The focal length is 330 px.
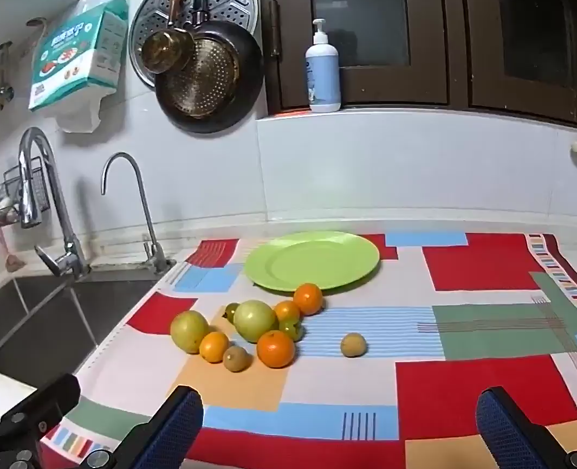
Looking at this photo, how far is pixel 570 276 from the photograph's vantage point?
1.354ft

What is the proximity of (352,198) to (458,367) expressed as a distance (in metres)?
0.401

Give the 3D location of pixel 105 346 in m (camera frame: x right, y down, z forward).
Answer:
(-0.256, 0.140, 0.391)

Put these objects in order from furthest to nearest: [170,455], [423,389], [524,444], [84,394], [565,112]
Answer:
[565,112] → [84,394] → [423,389] → [170,455] → [524,444]

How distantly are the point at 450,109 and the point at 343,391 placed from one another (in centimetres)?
57.3

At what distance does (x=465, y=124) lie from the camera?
1.741 ft

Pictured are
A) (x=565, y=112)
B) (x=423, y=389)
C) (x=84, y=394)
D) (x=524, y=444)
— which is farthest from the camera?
(x=565, y=112)

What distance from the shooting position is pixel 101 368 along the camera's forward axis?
35.7 cm

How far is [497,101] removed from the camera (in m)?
0.550

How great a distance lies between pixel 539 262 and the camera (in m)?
0.471

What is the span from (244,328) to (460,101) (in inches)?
22.86

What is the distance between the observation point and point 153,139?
670 millimetres

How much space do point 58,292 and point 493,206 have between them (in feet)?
3.265

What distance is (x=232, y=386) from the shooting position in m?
0.320

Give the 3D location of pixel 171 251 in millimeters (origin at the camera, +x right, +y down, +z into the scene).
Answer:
(-267, 32, 729)

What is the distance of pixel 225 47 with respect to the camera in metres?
0.526

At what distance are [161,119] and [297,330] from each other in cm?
53.5

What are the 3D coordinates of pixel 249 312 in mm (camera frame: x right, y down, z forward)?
(-46, 88, 375)

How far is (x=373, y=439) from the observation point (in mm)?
235

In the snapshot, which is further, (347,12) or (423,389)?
(347,12)

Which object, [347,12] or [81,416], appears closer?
[81,416]

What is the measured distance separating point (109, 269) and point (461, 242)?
774 mm

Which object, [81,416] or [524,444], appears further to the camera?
[81,416]
